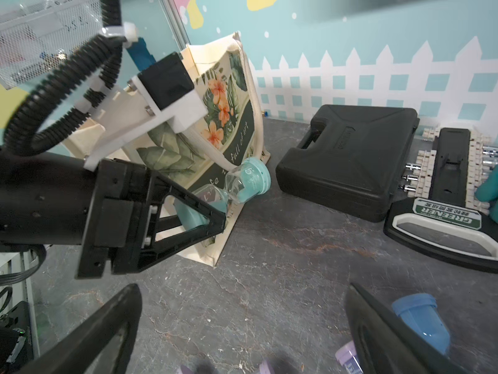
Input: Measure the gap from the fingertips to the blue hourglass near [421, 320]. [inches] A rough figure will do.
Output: About 9 in
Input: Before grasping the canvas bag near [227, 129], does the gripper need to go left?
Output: Yes
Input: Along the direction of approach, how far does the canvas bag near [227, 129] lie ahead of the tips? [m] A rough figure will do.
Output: About 0.27 m
